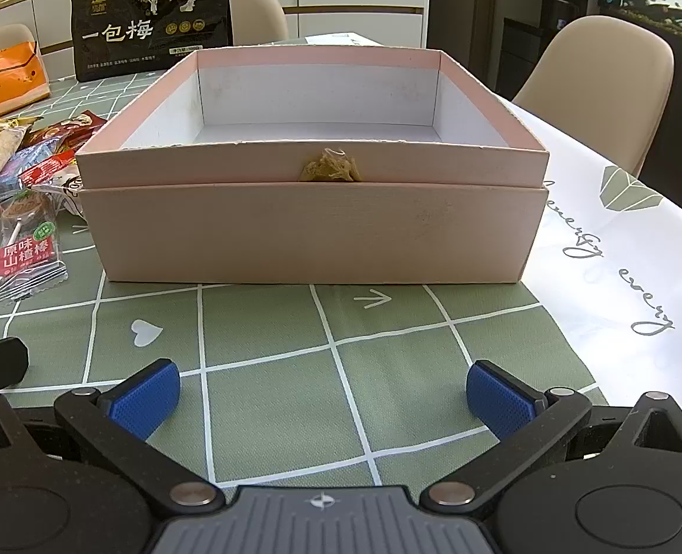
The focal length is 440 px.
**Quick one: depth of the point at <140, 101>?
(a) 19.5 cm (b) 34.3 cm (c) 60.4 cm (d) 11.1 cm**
a

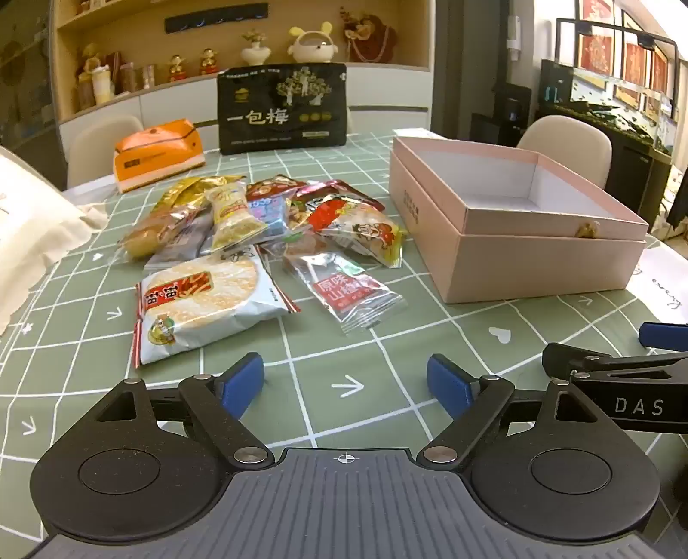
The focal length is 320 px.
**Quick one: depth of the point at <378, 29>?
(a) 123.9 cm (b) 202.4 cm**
a

